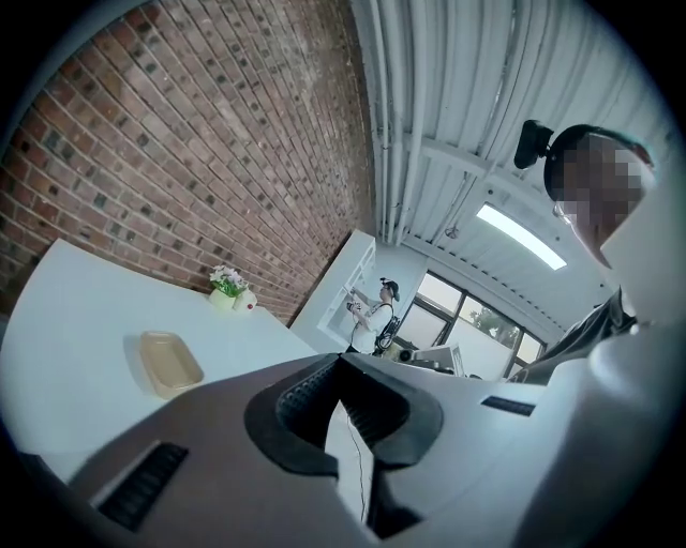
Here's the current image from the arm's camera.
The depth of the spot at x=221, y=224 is 603mm.
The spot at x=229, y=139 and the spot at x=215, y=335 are 736mm apart.
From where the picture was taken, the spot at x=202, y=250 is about 573mm away.
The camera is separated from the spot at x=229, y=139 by 439mm.
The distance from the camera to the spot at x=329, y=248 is 1582mm.
